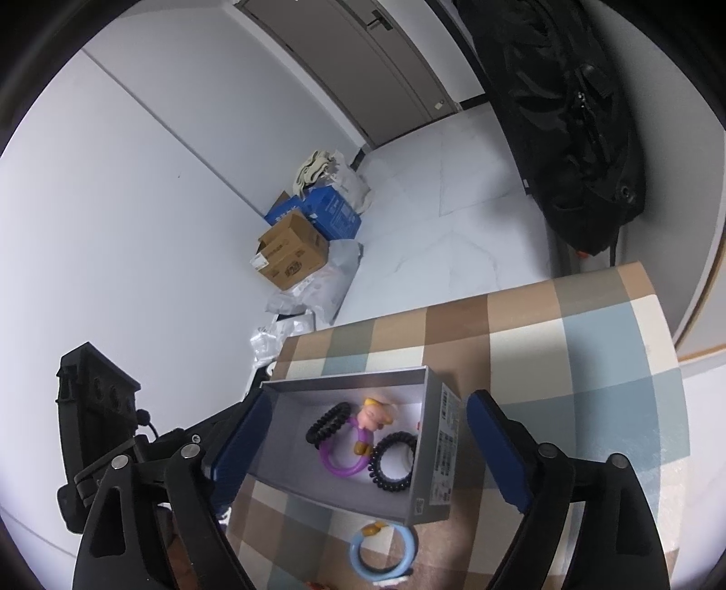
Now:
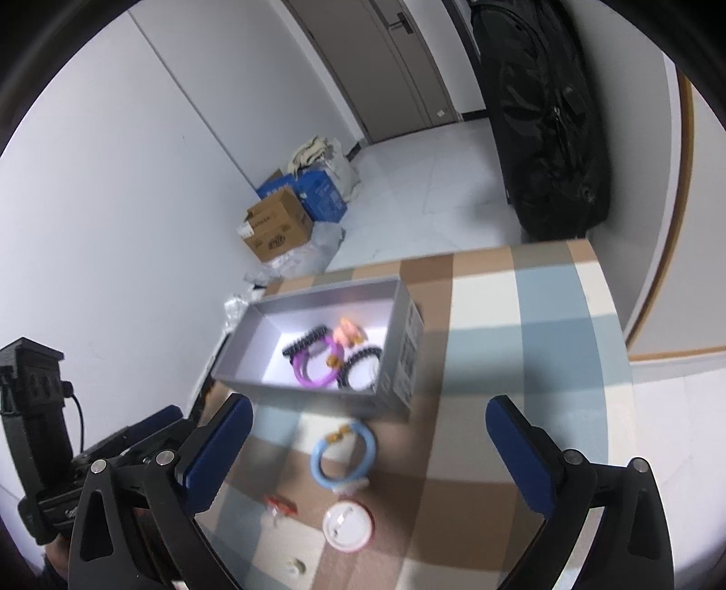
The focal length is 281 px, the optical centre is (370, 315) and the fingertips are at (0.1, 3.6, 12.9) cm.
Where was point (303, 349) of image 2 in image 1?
[327, 437]
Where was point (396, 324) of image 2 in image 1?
[429, 422]
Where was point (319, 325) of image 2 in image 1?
[342, 403]
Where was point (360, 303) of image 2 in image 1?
[384, 387]
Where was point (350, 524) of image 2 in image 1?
out of view
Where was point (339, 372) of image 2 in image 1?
[369, 460]
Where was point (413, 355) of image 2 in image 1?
[450, 446]
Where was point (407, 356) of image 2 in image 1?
[443, 456]
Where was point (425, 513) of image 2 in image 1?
out of view
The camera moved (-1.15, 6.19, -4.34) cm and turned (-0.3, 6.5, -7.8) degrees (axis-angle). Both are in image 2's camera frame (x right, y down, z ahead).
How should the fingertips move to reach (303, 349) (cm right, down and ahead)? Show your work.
Same point in image 1: (327, 437)
Lens distortion: too large to triangulate
Depth ≈ 25.9 cm
Right of the camera ≈ -6.4 cm
Down from the camera ≈ 3.2 cm
Offset = (right, down, depth) - fingertips = (-6.4, 3.2, 25.9) - (0.1, 3.6, 12.9) = (-6.5, -0.4, 13.0) cm
Would the fingertips close on that exact spot? no
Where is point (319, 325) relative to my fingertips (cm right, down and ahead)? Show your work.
Same point in image 1: (342, 403)
Lens distortion: small
Without the rotation = (342, 403) rotated by (0.3, -6.5, 7.8) degrees = (298, 396)
Parallax in y = 396 - 325 = 71 px
Pixels from centre = 396 - 315 = 81 px
Depth = (focal length · move down - pixels from centre · move ahead) / parallax = (281 · 6.19 - 81 · (-4.34)) / 71 = (1739.39 - (-351.54)) / 71 = 2090.93 / 71 = 29.4 cm
Right of the camera = (x - centre x) · depth / focal length = (319 - 370) · 29.4 / 281 = -5.3 cm
Down from the camera = (y - centre y) · depth / focal length = (325 - 315) · 29.4 / 281 = 1.0 cm
Offset = (right, down, depth) - fingertips = (-5.3, 1.0, 29.4) - (0.1, 3.6, 12.9) = (-5.4, -2.6, 16.5) cm
Would the fingertips close on that exact spot? no
